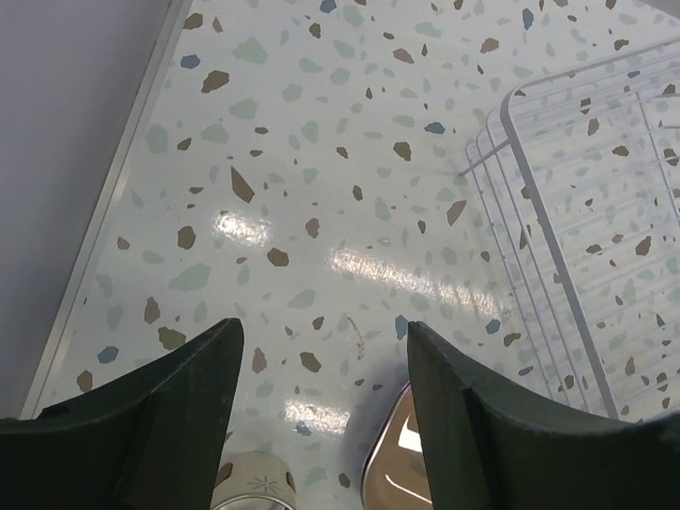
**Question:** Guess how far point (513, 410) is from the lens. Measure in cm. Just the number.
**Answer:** 7.2

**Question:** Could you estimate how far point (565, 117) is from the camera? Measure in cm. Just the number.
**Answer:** 40.9

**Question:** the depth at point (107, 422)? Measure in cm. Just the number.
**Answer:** 6.3

